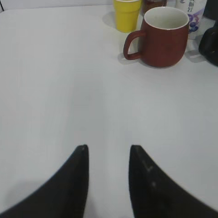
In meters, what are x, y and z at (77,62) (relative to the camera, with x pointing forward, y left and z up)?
(0.447, 0.065, 0.095)

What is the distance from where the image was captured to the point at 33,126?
0.346 meters

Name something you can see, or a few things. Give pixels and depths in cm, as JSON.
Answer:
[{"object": "red cup", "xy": [162, 37], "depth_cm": 37.3}]

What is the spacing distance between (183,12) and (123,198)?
325 mm

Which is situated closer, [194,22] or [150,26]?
[150,26]

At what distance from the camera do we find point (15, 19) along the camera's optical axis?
56.2 cm

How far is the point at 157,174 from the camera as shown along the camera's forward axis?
0.089 metres

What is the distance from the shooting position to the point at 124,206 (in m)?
0.269

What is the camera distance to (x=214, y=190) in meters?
0.279

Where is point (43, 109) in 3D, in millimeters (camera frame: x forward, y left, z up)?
(368, 108, -1)

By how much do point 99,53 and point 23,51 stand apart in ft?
0.543

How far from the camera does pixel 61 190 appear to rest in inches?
3.01

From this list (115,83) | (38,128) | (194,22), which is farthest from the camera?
(194,22)

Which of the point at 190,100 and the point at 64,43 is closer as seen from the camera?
the point at 190,100

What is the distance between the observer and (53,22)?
1.806 feet

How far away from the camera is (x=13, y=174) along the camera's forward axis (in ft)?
0.971

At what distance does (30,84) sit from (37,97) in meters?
0.037

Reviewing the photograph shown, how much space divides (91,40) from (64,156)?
0.947 feet
